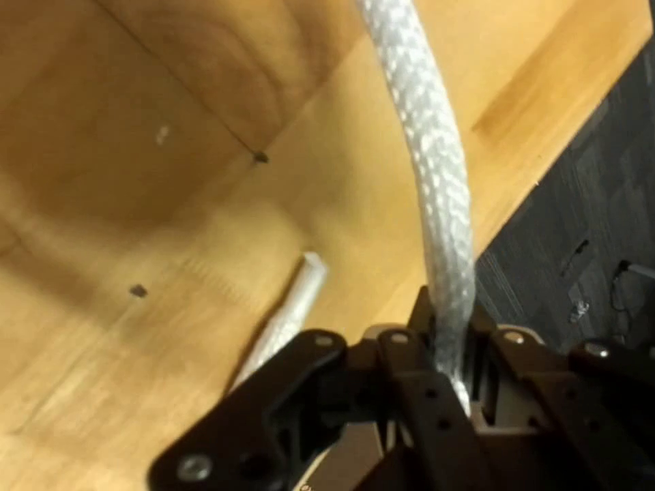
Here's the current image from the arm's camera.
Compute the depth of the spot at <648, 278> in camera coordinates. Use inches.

About 103.1 inches

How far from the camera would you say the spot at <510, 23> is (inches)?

About 9.1 inches

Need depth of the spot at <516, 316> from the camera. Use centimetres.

About 201.8 centimetres

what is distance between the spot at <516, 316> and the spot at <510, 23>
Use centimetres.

About 195.6 centimetres

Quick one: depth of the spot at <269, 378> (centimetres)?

About 11.0 centimetres

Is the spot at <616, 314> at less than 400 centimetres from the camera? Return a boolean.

True

